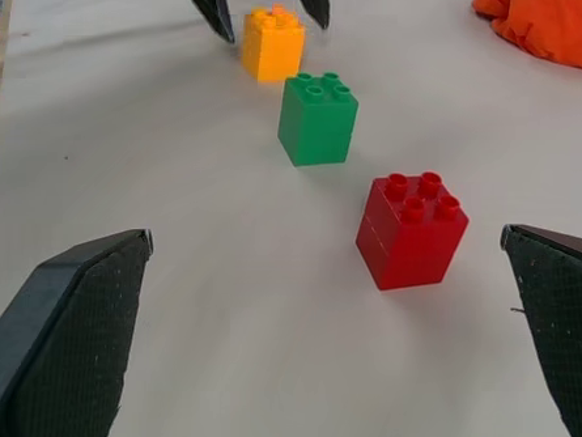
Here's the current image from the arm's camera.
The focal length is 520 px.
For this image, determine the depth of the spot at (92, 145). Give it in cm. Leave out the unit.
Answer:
27.0
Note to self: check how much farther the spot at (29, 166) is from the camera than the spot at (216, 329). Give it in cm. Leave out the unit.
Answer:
5.7
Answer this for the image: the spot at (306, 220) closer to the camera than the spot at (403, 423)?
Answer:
No.
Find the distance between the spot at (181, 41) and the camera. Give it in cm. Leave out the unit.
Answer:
38.3
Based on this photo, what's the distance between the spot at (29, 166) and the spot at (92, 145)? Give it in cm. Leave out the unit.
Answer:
3.3
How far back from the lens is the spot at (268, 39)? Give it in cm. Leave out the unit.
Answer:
32.9
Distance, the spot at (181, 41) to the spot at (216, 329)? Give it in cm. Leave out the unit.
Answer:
26.3
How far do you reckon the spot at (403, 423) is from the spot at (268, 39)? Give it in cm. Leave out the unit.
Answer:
24.7
